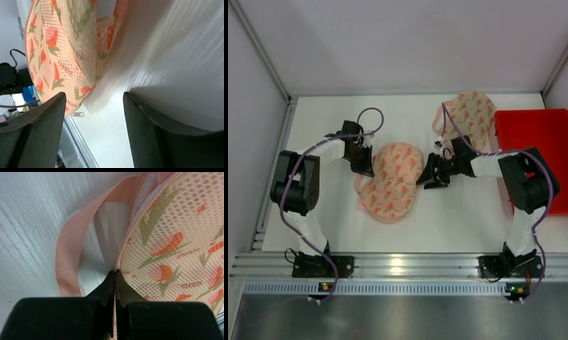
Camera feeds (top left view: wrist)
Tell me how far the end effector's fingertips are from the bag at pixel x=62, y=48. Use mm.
55 mm

